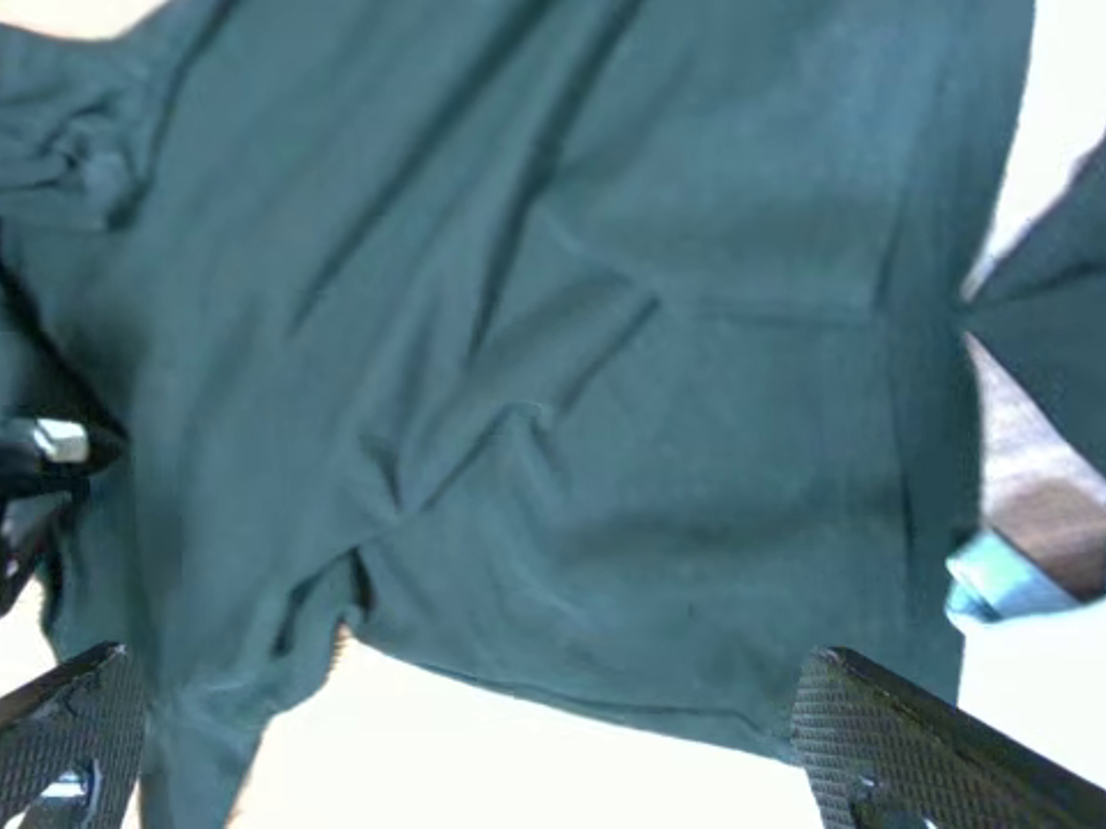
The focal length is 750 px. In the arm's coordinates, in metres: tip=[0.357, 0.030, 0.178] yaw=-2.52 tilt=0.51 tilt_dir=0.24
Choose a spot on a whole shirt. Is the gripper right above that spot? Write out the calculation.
Whole shirt: at (544, 394)
Spot straight below the gripper: (728, 395)
Error right in the picture ~ -0.068 m
Error up in the picture ~ -0.008 m
Picture right, in the arm's axes = (cos(yaw), sin(yaw)) = (cos(-2.52), sin(-2.52)) = (-0.813, -0.582)
Picture up, in the arm's axes = (-sin(yaw), cos(yaw)) = (0.582, -0.813)
Move = error right * picture right + error up * picture up = -0.068 * (-0.813, -0.582) + (-0.008) * (0.582, -0.813) = (0.051, 0.046) m
Goal = tip + move = (0.357, 0.030) + (0.051, 0.046) = (0.408, 0.076) m
Distance to move = sqrt(0.051**2 + 0.046**2) = 0.069 m
Lined up (within 0.02 m)? 0.069 >= 0.02, so no
